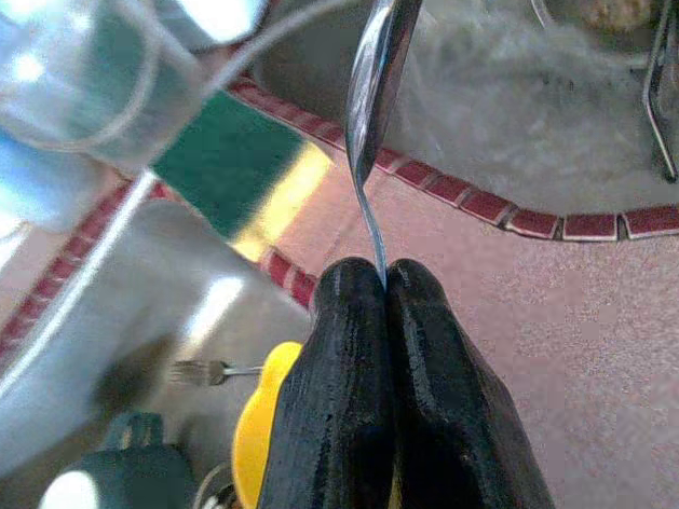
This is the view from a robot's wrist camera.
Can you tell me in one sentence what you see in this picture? My black gripper is holding a metal utensil over a pink countertop with red tile edging, with sinks, a green and yellow sponge, a fork and some dishes around it.
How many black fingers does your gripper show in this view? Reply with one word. Two
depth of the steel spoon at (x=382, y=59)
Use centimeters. 9.8 cm, roughly.
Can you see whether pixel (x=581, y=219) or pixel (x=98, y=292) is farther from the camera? Pixel (x=98, y=292), I'd say.
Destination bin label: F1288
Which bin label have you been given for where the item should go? Bin F1288
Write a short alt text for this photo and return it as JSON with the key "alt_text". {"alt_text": "A black gripper holds a shiny metal utensil above a pink counter between metal sinks."}
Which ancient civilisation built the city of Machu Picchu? Machu Picchu was built by the Inca.
